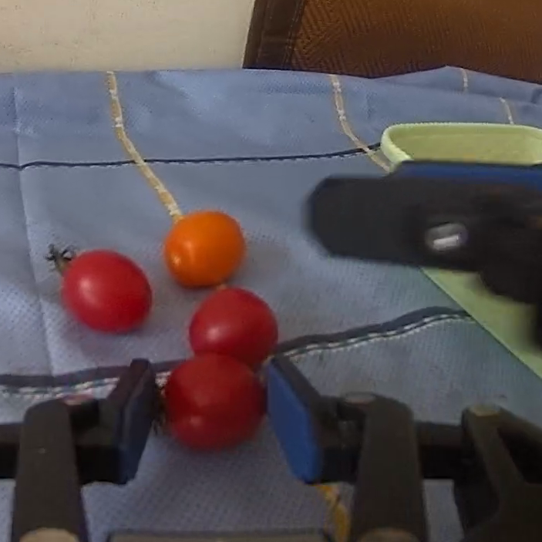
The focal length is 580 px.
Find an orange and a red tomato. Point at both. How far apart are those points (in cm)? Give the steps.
Orange: at (206, 247), depth ≈ 22.2 cm
Red tomato: at (232, 323), depth ≈ 18.2 cm
Gap in the image plane ≈ 2.5 cm
Depth gap = 22.2 - 18.2 = 4.0 cm
Total distance = √(gap in the image plane² + depth gap²) = √(2.5² + 4.0²) = 4.7 cm
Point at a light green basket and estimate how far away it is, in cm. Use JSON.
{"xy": [442, 142], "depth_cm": 29.5}
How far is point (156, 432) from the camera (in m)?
0.167
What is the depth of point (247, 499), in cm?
15.1
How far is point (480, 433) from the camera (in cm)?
8.5
